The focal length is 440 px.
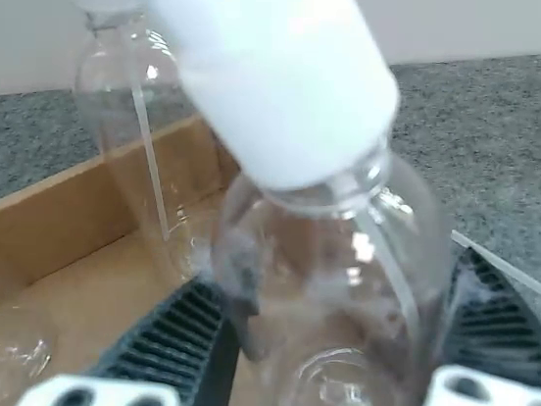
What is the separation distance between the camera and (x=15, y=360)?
16.2cm

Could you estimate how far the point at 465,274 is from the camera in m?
0.103

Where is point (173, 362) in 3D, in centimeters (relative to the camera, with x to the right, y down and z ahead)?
(-2.0, 3.2, 9.1)

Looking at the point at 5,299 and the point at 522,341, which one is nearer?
the point at 522,341

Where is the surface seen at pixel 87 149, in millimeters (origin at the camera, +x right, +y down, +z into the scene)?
(-104, -31, 253)

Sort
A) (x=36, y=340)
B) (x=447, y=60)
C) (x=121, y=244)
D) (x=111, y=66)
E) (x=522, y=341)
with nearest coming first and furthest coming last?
1. (x=522, y=341)
2. (x=111, y=66)
3. (x=36, y=340)
4. (x=121, y=244)
5. (x=447, y=60)

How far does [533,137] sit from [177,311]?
19.1cm

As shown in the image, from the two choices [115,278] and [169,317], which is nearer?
[169,317]

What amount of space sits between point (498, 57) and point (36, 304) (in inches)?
10.82

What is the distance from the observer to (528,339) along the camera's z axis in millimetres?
84

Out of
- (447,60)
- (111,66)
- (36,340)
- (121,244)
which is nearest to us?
(111,66)

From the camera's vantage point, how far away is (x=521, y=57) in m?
0.258

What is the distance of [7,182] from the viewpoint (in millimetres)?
243

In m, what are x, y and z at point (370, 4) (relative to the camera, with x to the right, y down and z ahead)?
(0.058, -0.114, 0.251)

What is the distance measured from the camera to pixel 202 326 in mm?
101

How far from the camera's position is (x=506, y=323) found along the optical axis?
0.089 metres

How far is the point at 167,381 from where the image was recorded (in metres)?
0.087

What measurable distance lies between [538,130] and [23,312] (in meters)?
0.242

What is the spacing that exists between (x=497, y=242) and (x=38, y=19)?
11.31 inches

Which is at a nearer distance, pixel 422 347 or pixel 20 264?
pixel 422 347

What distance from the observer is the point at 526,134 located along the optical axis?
0.212 metres

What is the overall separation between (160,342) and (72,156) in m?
0.187

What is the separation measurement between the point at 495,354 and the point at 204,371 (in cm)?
5.5
